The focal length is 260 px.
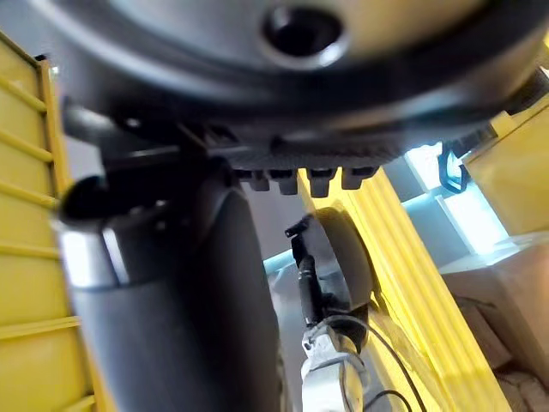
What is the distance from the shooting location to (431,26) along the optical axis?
0.043 meters

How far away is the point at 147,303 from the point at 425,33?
68mm

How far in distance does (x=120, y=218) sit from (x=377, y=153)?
0.196 feet

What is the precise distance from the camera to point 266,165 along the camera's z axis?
0.079 meters

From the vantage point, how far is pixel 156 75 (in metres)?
0.046

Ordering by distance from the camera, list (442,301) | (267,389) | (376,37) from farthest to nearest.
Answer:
(442,301), (267,389), (376,37)

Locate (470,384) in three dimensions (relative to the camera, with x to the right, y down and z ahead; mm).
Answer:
(174, 159, 233)

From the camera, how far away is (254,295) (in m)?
0.064

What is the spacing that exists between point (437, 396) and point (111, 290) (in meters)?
0.328

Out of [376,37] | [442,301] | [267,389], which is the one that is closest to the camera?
[376,37]

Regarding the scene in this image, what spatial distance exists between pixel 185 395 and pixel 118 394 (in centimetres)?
1.4

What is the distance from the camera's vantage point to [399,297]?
10.07 inches

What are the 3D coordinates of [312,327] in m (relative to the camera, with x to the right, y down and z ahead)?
(0.042, 0.153, 0.336)

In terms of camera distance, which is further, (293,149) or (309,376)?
(309,376)

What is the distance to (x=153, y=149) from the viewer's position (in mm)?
56

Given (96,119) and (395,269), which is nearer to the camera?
(96,119)

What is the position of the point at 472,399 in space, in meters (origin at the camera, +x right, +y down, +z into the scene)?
(0.175, 0.173, 0.231)

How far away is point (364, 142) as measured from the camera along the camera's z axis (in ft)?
0.200

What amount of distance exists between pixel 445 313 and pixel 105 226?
0.940 feet

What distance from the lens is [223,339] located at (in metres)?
0.055

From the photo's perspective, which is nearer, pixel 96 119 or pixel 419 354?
pixel 96 119

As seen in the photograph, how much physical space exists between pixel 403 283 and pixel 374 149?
225 mm

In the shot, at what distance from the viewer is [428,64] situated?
0.153ft
